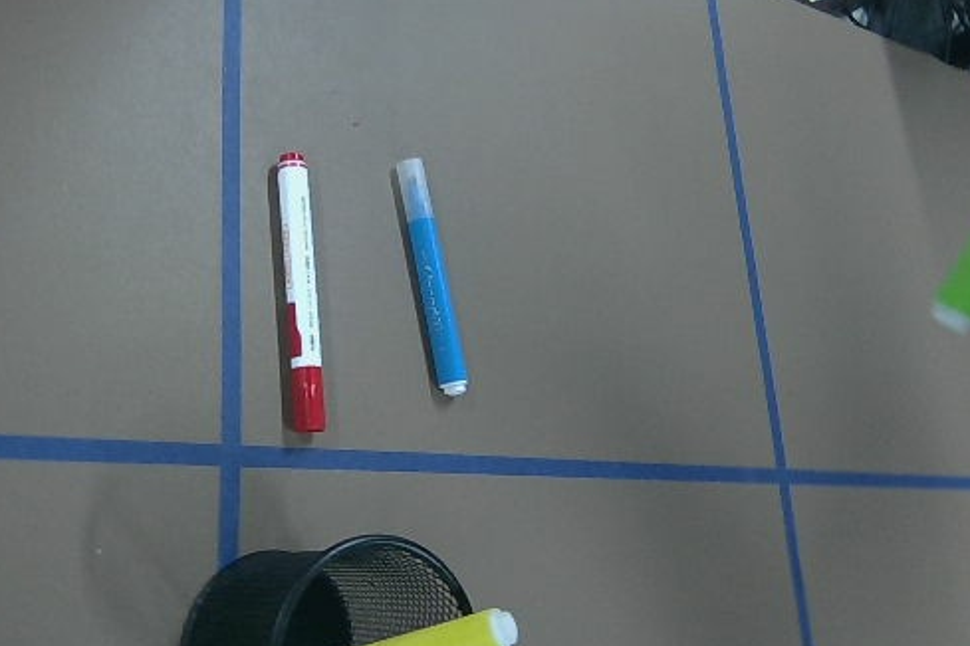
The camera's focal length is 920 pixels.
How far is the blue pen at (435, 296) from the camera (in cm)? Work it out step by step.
True span ≈ 13.4 cm
Opposite edges: (408, 158), (455, 396)
Apparent span = √((455 - 408)² + (396 - 158)²) = 243 px
Distance = focal length · true span / apparent span = 920 · 13.4 / 243 = 50.7 cm
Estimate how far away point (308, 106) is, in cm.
50.2
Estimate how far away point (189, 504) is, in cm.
41.0
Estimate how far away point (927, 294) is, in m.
0.759
